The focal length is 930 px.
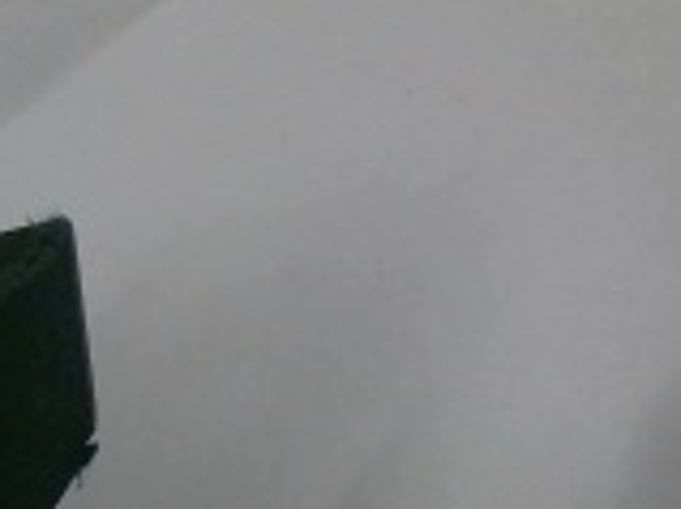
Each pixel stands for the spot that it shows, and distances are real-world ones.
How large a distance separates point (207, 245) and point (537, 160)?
0.066 metres

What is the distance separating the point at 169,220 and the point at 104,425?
4.0 cm

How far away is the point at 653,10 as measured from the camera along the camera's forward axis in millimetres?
211

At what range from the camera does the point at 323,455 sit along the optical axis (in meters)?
0.147

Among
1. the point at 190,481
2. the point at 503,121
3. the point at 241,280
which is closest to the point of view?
the point at 190,481

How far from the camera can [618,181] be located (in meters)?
0.180

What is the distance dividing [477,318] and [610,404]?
27 mm

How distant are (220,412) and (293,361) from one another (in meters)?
0.014

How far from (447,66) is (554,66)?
0.024 meters

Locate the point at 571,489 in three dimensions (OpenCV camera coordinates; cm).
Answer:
(3.6, 3.7, 14.4)

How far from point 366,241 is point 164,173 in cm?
4.1

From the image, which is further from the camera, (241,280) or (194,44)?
(194,44)

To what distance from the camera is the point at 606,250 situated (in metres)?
0.170

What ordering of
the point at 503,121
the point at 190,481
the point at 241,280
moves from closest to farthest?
1. the point at 190,481
2. the point at 241,280
3. the point at 503,121

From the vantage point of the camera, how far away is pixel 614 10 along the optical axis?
0.211m

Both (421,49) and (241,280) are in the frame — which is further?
(421,49)

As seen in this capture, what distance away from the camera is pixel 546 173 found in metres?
0.181

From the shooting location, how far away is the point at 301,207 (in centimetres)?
17.6

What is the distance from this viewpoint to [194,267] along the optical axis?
16.8 cm

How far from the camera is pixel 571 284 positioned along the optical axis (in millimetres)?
166

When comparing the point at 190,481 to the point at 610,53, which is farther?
the point at 610,53

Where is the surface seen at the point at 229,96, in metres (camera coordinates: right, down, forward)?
(-0.022, -0.032, 0.192)

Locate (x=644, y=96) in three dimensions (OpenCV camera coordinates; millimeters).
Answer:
(66, -34, 194)
